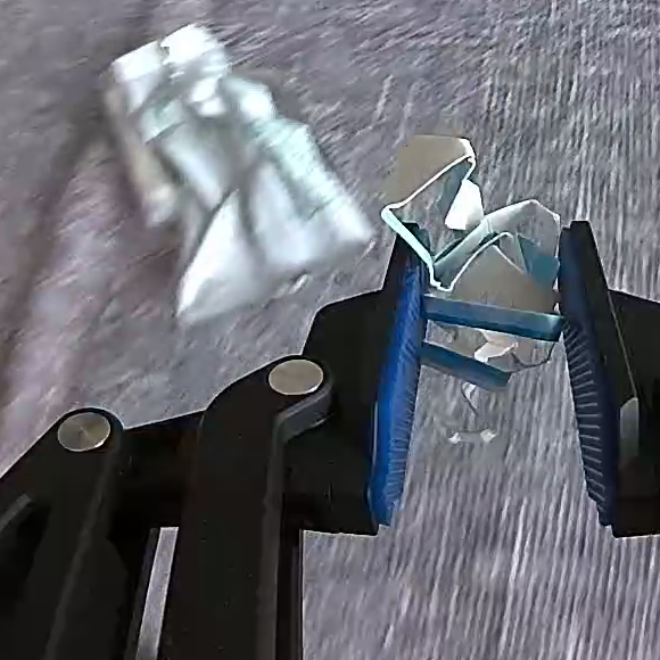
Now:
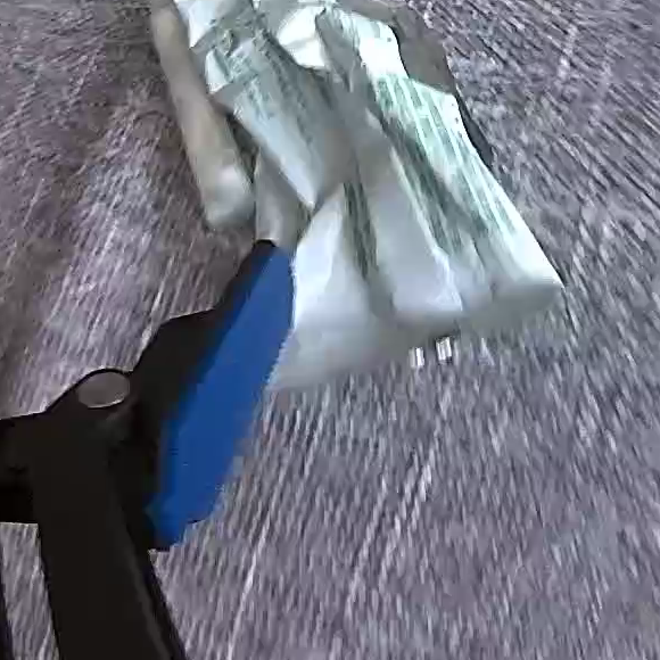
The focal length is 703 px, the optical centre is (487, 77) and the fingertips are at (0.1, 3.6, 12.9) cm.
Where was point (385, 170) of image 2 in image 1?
[259, 177]
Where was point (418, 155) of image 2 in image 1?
[279, 164]
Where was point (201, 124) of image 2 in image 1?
[143, 162]
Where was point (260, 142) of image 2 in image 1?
[182, 168]
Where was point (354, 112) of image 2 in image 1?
[240, 141]
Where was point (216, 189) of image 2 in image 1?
[154, 203]
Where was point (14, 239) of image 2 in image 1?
[11, 258]
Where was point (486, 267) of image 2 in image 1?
[324, 233]
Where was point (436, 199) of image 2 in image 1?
[291, 191]
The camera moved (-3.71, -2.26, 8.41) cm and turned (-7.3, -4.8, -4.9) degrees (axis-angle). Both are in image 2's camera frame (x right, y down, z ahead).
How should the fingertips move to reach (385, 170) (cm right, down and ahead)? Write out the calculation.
In image 1: (259, 177)
Lens distortion: small
Without the rotation = (259, 177) rotated by (7.3, 4.8, 4.9) degrees = (320, 69)
Parallax in y = 69 - 170 = -101 px
Pixels from centre = 69 - 77 = -8 px
Depth = (focal length × move down - pixels from centre × move ahead) / parallax = (703 × (-2.26) - (-8) × 8.41) / (-101) = (-1588.78 - (-67.28)) / (-101) = -1521.5 / (-101) = 15.1 cm
Right of the camera = (x - centre x) × depth / focal length = (385 - 487) × 15.1 / 703 = -2.2 cm
Down from the camera = (y - centre y) × depth / focal length = (170 - 77) × 15.1 / 703 = 2.0 cm
From the fingertips = (right, down, depth) - fingertips = (-2.2, 2.0, 15.1) - (0.1, 3.6, 12.9) = (-2.3, -1.6, 2.2) cm
If I closed now, would that point be between the fingertips? no
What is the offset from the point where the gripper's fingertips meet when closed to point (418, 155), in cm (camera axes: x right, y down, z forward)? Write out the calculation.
In image 1: (279, 164)
Lens distortion: small
Without the rotation = (279, 164) rotated by (7.3, 4.8, 4.9) degrees = (340, 58)
Parallax in y = 58 - 155 = -97 px
Pixels from centre = 58 - 77 = -19 px
Depth = (focal length × move down - pixels from centre × move ahead) / parallax = (703 × (-2.26) - (-19) × 8.41) / (-97) = (-1588.78 - (-159.79)) / (-97) = -1428.99 / (-97) = 14.7 cm
Right of the camera = (x - centre x) × depth / focal length = (418 - 487) × 14.7 / 703 = -1.4 cm
Down from the camera = (y - centre y) × depth / focal length = (155 - 77) × 14.7 / 703 = 1.6 cm
From the fingertips = (right, down, depth) - fingertips = (-1.4, 1.6, 14.7) - (0.1, 3.6, 12.9) = (-1.5, -2.0, 1.8) cm
If I closed now, would that point be between the fingertips? no
